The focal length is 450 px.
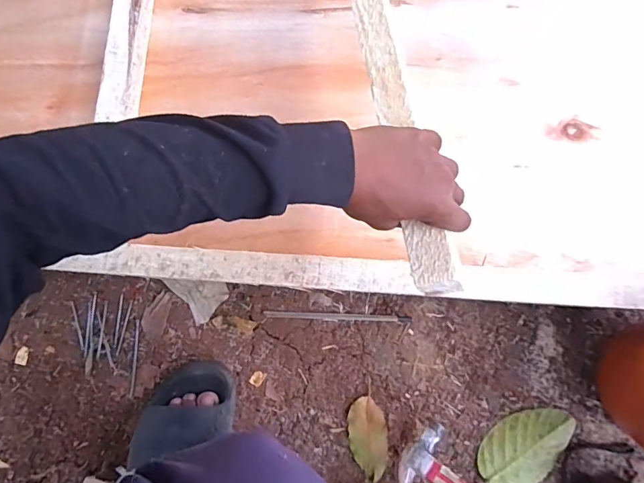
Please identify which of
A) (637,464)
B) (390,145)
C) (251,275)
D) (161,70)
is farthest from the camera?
(637,464)

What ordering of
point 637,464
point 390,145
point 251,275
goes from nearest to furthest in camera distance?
point 390,145
point 251,275
point 637,464

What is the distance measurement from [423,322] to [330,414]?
0.17m

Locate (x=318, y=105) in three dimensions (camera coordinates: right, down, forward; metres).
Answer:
(-0.008, -0.187, 0.604)

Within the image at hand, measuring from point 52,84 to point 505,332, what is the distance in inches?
27.92

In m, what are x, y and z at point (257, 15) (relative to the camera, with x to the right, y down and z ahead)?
(-0.097, -0.333, 0.631)

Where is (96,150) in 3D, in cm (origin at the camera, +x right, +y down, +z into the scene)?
(-13.8, -5.6, 25.5)

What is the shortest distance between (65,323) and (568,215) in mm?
693

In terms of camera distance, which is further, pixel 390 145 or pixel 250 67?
pixel 250 67

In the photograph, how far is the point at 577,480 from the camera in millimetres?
620

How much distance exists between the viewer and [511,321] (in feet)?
2.12

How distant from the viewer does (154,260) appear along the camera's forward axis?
51.6 cm

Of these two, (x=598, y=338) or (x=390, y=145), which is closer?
(x=390, y=145)

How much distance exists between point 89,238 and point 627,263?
0.64 meters

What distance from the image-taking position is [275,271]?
52.8 cm

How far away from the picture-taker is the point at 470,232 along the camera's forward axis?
1.999 feet

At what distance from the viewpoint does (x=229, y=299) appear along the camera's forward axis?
23.98 inches

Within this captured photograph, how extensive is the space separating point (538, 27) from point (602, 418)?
0.53 meters

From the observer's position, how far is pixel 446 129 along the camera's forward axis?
25.11 inches

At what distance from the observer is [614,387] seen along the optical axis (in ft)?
2.17

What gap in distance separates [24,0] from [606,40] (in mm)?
824

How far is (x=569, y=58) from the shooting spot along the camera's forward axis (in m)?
0.64

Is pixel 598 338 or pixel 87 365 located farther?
pixel 598 338
